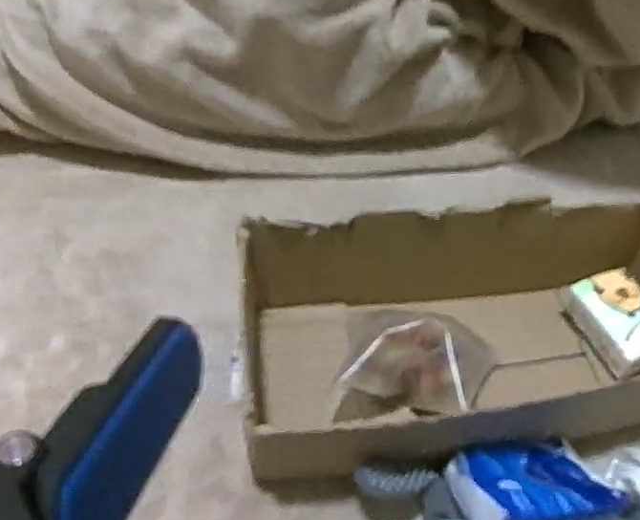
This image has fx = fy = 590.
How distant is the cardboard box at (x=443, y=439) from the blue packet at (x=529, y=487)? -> 4.3 cm.
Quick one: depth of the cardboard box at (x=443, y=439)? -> 24.6 cm.
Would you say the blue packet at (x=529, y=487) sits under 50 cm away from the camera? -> Yes.
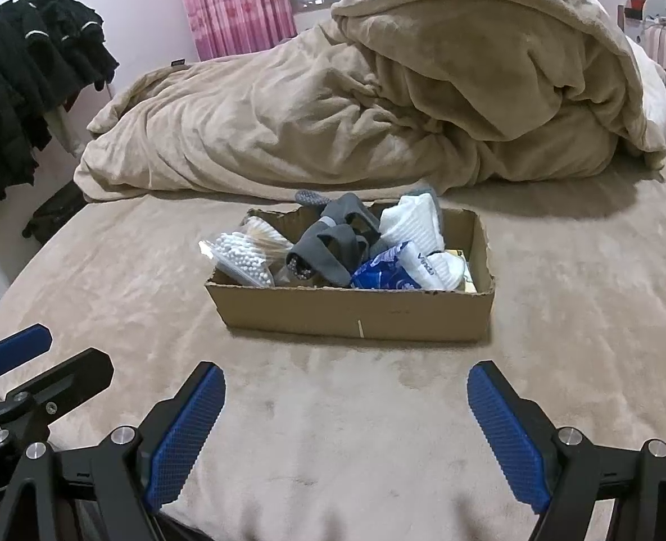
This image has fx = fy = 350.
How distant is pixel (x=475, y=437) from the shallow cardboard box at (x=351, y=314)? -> 14.5 cm.
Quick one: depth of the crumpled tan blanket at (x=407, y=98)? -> 44.5 cm.
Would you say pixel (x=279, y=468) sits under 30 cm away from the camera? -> Yes.
